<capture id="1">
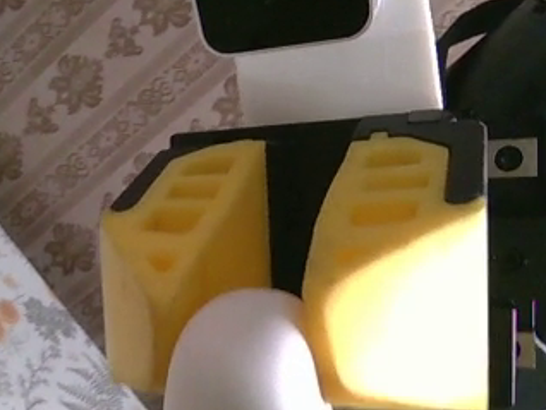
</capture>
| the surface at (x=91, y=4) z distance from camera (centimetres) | 73.9 |
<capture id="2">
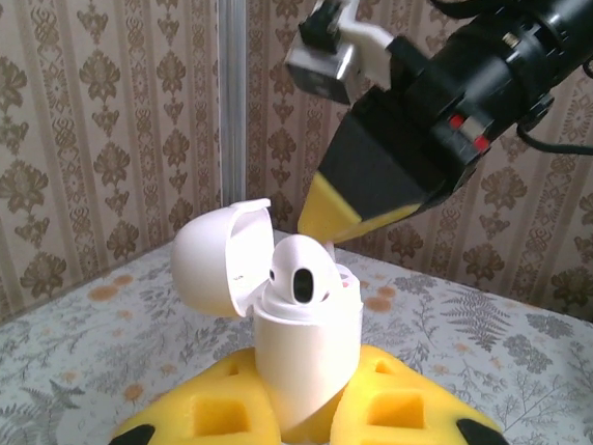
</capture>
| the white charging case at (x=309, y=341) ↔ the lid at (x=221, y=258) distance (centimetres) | 2.0 |
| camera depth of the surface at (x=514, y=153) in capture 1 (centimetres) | 16.7 |
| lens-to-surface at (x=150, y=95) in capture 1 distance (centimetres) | 74.8 |
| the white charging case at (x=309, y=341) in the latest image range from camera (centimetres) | 6.8 |
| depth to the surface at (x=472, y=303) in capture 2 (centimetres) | 62.4 |
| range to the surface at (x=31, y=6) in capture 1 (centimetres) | 74.7 |
